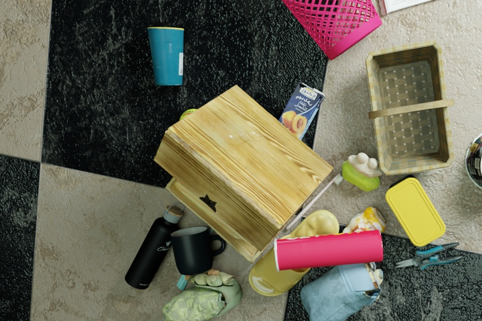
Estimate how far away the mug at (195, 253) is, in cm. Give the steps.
Edges: (171, 244), (226, 244)
Actual size parallel to the image plane ≈ 12.8 cm
Size in the image = 226 - 171 = 55 px
Focal length ≈ 510 px
Depth = focal length · actual size / size in the image = 510 · 12.8 / 55 = 118.7 cm
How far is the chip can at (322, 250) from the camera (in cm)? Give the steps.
Edges: (274, 255), (382, 245)
Actual size parallel to the image plane ≈ 22.6 cm
Size in the image = √((382 - 274)² + (255 - 245)²) = 108 px
Depth = focal length · actual size / size in the image = 510 · 22.6 / 108 = 106.7 cm
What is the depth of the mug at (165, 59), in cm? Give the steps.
Edges: (165, 27), (165, 85)
Actual size parallel to the image plane ≈ 13.0 cm
Size in the image = 85 - 27 = 58 px
Depth = focal length · actual size / size in the image = 510 · 13.0 / 58 = 114.3 cm
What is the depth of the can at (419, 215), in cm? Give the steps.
Edges: (397, 182), (432, 241)
Actual size parallel to the image plane ≈ 14.4 cm
Size in the image = √((432 - 397)² + (241 - 182)²) = 69 px
Depth = focal length · actual size / size in the image = 510 · 14.4 / 69 = 106.4 cm
